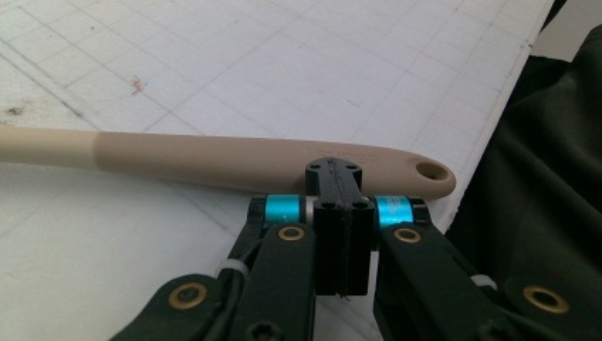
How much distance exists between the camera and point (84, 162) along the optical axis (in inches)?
4.33

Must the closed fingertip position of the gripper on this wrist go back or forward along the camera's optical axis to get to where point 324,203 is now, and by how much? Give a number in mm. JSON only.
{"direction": "back", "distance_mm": 37}

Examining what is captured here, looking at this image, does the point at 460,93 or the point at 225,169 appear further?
the point at 460,93

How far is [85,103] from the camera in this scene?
0.14 meters

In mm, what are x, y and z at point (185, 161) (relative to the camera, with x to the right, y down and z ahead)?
(-35, -2, 93)

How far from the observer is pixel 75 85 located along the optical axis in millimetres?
141

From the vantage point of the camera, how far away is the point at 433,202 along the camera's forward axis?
0.399 feet

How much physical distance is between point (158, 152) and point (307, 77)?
0.09 metres

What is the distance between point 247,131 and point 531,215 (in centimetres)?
18.0

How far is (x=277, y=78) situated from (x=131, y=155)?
3.24 inches

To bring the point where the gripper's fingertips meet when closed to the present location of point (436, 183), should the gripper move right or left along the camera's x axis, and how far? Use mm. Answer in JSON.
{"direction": "right", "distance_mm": 35}

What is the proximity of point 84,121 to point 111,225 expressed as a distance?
0.174 ft

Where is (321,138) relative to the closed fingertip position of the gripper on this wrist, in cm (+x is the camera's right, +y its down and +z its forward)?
(-0.1, -2.0, 2.4)

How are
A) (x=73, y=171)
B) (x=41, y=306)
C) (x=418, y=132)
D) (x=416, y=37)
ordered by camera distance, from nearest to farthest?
(x=41, y=306) < (x=73, y=171) < (x=418, y=132) < (x=416, y=37)

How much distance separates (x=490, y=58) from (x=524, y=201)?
0.09m

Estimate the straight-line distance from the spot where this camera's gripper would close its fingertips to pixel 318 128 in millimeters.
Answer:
37

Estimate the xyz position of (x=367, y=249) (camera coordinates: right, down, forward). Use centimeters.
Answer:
(1.6, 1.9, 7.4)

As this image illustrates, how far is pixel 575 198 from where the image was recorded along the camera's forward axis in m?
0.18

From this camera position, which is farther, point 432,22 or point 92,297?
point 432,22

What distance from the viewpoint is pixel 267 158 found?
0.10 meters

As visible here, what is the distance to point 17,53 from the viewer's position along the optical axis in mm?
148

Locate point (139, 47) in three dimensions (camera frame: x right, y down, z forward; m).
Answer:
(-0.083, -0.063, 0.159)

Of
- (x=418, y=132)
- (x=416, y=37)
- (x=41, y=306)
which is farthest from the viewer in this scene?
(x=416, y=37)

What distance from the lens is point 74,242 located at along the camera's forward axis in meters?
0.10

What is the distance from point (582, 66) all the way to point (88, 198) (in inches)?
13.31

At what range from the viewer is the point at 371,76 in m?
0.16

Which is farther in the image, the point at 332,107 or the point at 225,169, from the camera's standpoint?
the point at 332,107
